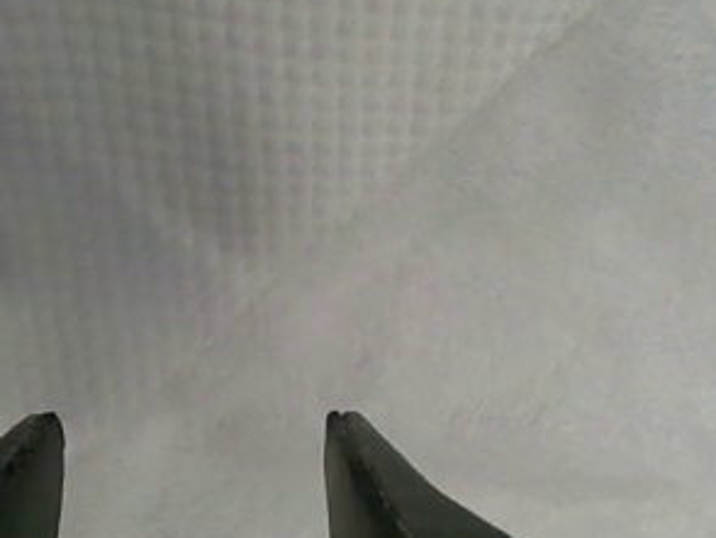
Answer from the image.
Measure how much further back the point at column 308, row 290 is relative to the point at column 3, row 505. Report lengths in cm.
=> 9.6 cm.
Which one is closer up, the point at column 527, row 478 or the point at column 541, row 139?
=> The point at column 541, row 139.
Tell me how far into the scene the point at column 179, row 505 sits, measured from the camera. Report lengths in cm.
=> 21.7 cm.
How far back from the lens is the point at column 295, row 227 in cm?
=> 19.2 cm.
What depth would a depth sensor at the camera report for the point at column 368, row 298 in cm?
=> 20.7 cm.
In three-dimensional space, how far apart are the point at column 527, row 478 and the point at column 295, row 227 in cm?
=> 10.6 cm.
